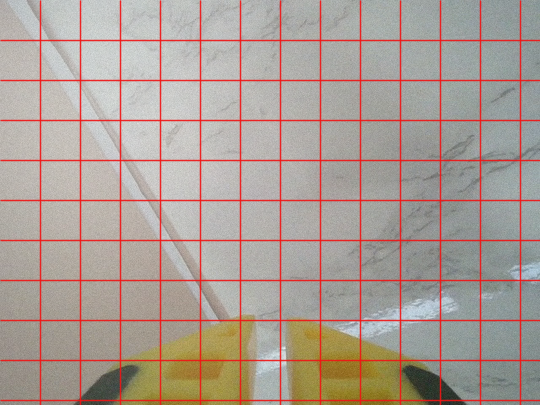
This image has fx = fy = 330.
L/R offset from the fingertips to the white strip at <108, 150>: Left 9 centimeters.
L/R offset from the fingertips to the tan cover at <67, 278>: Left 13 centimeters.
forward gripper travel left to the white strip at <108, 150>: 10 centimeters.
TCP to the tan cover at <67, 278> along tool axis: 10 centimeters.
